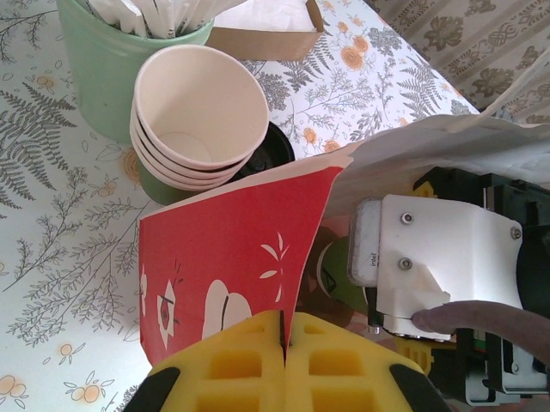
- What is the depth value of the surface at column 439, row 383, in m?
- ~0.175m
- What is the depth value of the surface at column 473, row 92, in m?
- ~0.686m
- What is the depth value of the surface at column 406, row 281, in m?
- ~0.143m
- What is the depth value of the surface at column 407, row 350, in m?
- ~0.200m
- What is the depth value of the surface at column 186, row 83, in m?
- ~0.252m
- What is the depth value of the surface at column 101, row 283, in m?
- ~0.302m
